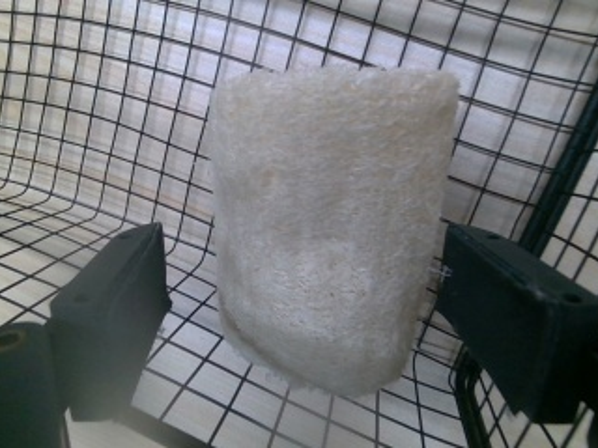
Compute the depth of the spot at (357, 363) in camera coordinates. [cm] About 9.9cm.
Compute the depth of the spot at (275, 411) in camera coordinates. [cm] About 17.4cm.
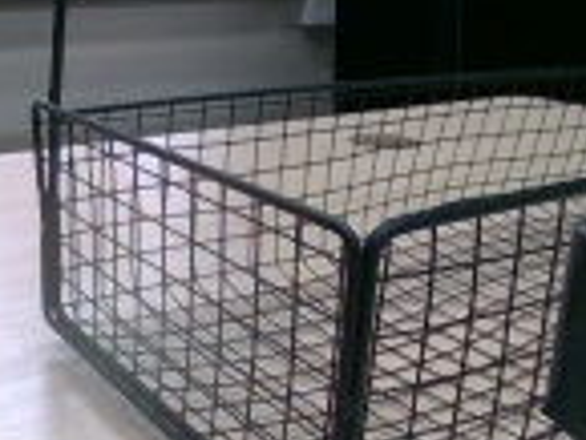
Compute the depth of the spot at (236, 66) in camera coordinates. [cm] About 133.9cm.
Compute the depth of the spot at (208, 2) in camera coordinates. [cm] About 127.9cm.
